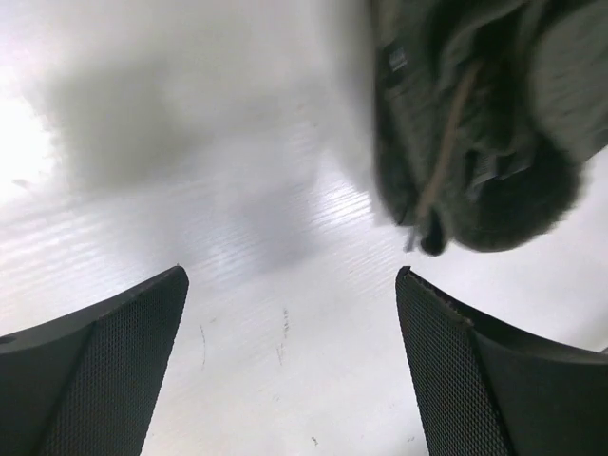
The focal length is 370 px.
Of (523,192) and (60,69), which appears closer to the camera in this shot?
(60,69)

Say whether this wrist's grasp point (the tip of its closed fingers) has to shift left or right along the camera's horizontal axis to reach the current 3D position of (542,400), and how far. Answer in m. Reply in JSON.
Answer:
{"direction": "right", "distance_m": 0.043}

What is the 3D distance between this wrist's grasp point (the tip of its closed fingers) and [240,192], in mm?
75

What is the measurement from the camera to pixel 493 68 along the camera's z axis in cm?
17.8

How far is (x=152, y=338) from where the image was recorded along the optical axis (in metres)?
0.116

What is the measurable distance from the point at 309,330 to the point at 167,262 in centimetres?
11.1

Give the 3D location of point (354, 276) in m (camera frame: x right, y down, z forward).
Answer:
(0.036, 0.032, 0.263)

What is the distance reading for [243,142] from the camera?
0.649 feet

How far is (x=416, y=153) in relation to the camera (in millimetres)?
195

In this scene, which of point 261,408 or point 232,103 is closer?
point 232,103

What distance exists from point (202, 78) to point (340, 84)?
0.248 ft

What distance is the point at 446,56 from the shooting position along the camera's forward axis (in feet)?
0.576

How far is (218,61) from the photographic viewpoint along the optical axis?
0.179 meters

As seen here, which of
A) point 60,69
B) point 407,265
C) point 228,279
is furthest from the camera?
point 407,265

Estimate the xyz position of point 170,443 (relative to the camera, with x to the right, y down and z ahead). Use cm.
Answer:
(-9.0, 14.3, 25.0)

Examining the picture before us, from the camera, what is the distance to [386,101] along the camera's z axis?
0.219 metres

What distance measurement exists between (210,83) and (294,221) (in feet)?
0.297

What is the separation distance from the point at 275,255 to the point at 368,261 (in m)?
0.071

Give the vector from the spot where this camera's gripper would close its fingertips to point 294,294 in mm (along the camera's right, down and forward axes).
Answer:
(0, 25, 98)

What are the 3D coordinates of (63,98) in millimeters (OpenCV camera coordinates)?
(-104, -58, 160)

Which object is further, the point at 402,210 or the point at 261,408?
the point at 261,408

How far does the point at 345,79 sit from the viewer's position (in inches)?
8.19

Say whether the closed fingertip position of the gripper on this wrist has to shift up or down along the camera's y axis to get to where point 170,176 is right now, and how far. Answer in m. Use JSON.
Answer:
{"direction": "up", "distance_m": 0.045}

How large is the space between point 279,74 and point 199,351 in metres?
0.170

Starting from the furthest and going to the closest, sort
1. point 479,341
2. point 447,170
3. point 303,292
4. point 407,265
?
point 407,265, point 303,292, point 447,170, point 479,341

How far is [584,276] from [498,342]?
0.413 m

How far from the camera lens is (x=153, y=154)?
182 millimetres
